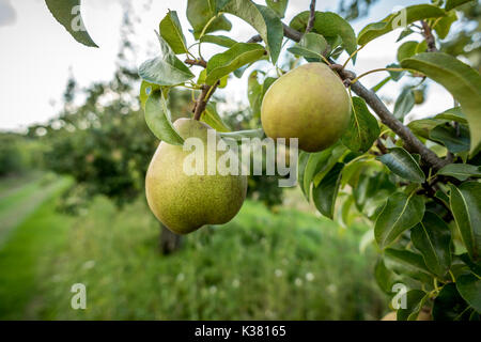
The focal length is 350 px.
Q: Seen from the camera, which is farther off, the ripe pear at column 191, row 189 or the green leaf at column 398, row 20?
A: The ripe pear.
Q: Seen from the camera, which is farther off, the surface at column 357, row 140 or the surface at column 420, row 271?
A: The surface at column 420, row 271.
Q: What's the spatial distance between the ripe pear at column 191, row 189 and the green leaf at column 398, row 20 in millimeters?
A: 186 mm.
